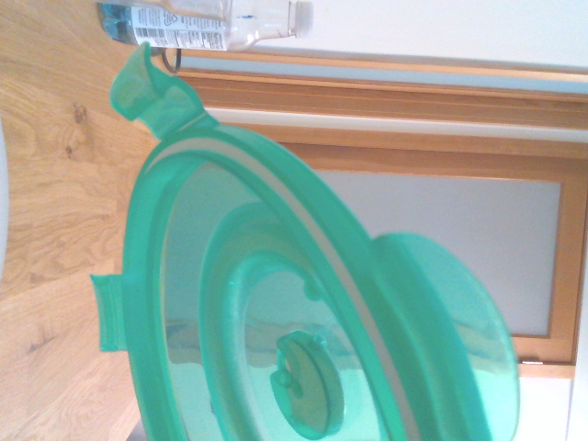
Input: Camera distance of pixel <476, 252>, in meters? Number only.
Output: 2.493
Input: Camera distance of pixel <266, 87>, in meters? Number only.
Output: 2.234
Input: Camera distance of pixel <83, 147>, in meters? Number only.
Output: 0.517
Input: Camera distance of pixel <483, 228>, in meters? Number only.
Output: 2.479
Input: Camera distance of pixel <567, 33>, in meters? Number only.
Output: 1.098
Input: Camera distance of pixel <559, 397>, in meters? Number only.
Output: 2.478
